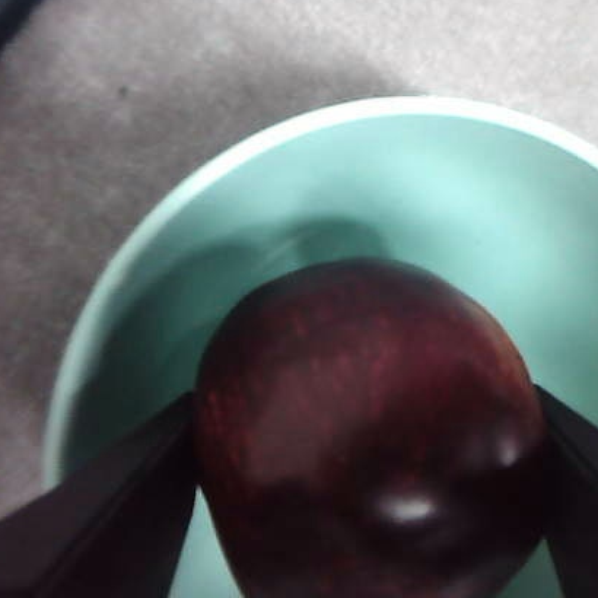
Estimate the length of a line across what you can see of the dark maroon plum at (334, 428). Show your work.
Physical size ~ 5.4 cm
Opposite edges: (196, 428), (544, 428)
Apparent size = 544 - 196 = 348 px
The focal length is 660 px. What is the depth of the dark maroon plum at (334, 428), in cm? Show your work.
Distance = focal length * physical size / apparent size = 660 * 5.4 / 348 = 10.2 cm
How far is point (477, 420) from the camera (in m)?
0.097
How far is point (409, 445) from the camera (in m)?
0.093
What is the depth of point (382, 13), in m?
0.173
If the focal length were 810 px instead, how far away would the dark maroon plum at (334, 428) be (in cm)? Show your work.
Distance = focal length * physical size / apparent size = 810 * 5.4 / 348 = 12.6 cm
